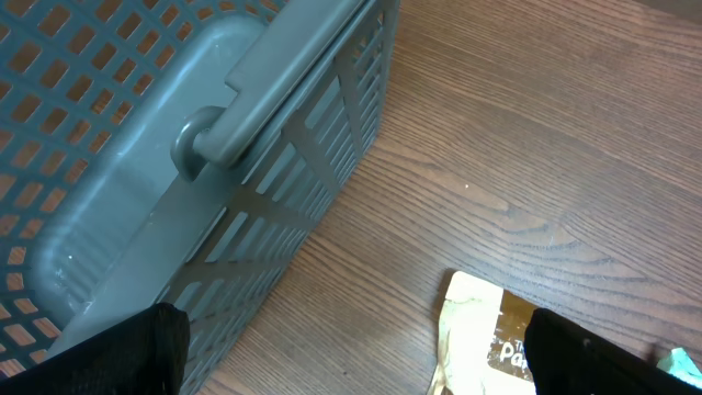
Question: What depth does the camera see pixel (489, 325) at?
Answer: The depth is 0.292 m.

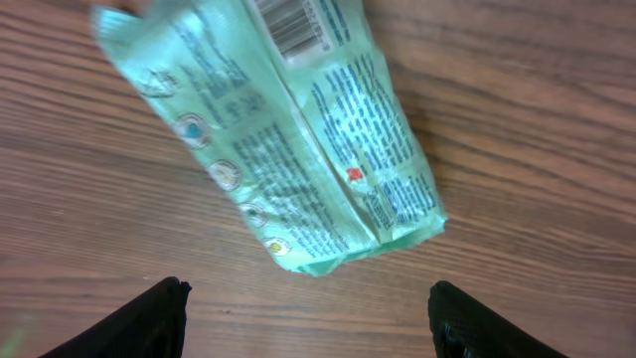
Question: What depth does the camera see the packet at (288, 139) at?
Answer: The depth is 0.109 m.

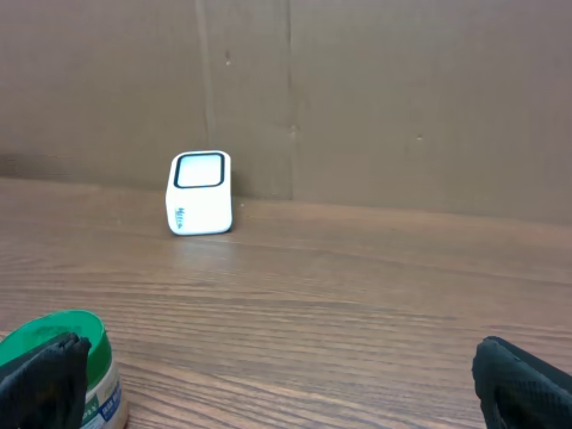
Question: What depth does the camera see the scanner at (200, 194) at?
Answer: The depth is 0.534 m.

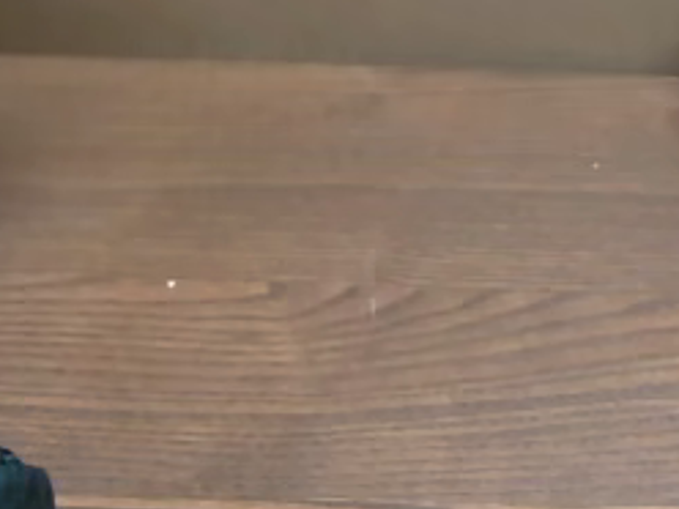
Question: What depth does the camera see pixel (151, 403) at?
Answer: The depth is 0.355 m.

